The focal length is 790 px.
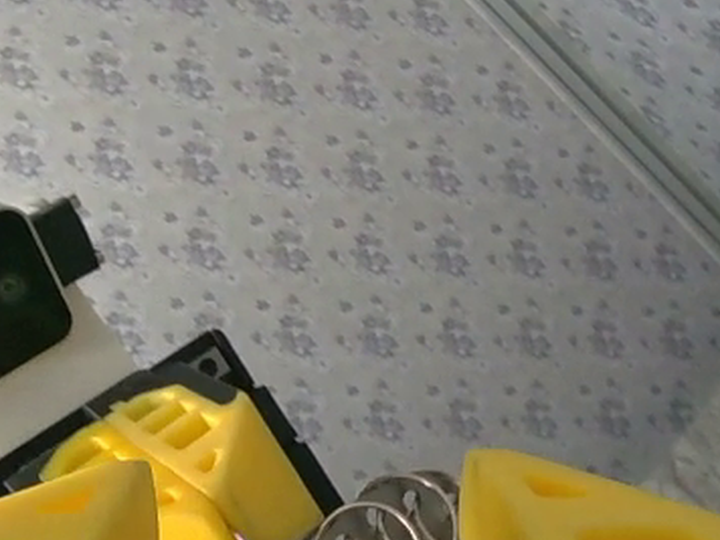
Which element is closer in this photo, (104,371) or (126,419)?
(126,419)

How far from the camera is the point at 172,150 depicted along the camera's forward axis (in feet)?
2.573

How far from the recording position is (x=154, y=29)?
2.543 feet

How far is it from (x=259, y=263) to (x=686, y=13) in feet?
1.511

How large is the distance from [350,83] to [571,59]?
0.796ft

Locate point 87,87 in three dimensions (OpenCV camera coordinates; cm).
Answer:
(-27.3, -18.2, 76.1)

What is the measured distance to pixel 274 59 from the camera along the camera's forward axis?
80.6 cm

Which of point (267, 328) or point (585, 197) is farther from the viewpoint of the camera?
point (585, 197)

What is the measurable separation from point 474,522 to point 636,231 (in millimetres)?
874

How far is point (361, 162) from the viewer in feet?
2.732

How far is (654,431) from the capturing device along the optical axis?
0.926 meters

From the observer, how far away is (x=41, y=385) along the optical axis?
219 mm

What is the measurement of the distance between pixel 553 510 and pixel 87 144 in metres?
0.758

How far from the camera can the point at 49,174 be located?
754mm

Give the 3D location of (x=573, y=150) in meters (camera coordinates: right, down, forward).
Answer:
(0.236, -0.134, 0.890)

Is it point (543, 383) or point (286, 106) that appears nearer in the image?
point (286, 106)

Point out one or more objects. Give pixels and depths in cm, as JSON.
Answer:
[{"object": "frame post", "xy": [518, 9], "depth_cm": 84.3}]

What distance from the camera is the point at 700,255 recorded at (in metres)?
0.931
